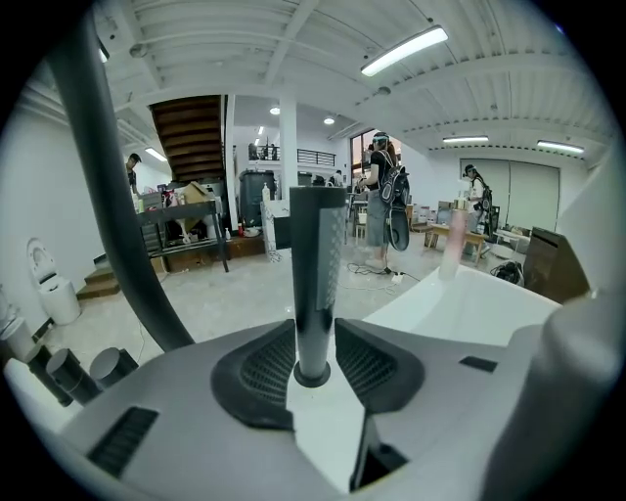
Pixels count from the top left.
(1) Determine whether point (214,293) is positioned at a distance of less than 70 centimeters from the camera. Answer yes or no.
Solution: no
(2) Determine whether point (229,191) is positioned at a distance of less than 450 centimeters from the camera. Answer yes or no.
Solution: yes
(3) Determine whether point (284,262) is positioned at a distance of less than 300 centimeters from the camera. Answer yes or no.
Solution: yes
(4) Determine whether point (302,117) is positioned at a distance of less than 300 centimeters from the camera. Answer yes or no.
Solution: no
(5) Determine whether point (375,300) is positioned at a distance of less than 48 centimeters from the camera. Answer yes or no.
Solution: no
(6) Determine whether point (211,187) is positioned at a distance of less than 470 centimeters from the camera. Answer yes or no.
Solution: yes
